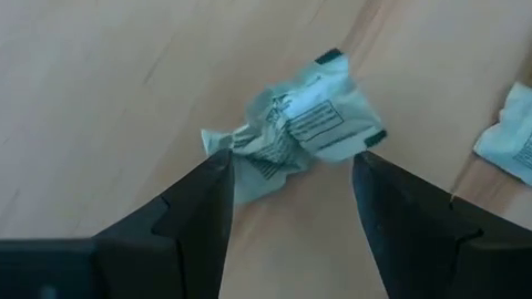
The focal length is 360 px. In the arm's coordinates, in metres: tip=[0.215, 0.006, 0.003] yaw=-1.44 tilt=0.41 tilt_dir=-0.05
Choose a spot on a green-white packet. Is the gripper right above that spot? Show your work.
Green-white packet: at (311, 117)
Where the gripper would land: (295, 165)
Error right in the picture ≈ 0.003 m
Error up in the picture ≈ 0.015 m
Picture right, in the arm's axes = (cos(yaw), sin(yaw)) = (cos(-1.44), sin(-1.44)) = (0.130, -0.991)
Picture up, in the arm's axes = (-sin(yaw), cos(yaw)) = (0.991, 0.130)
Move = error right · picture right + error up · picture up = 0.003 · (0.130, -0.991) + 0.015 · (0.991, 0.130) = (0.015, -0.001) m
Goal = tip + move = (0.215, 0.006) + (0.015, -0.001) = (0.230, 0.005) m
Distance to move = √(0.015² + (-0.001)²) = 0.015 m
Lined up (within 0.02 m)? 0.015 < 0.02, so yes
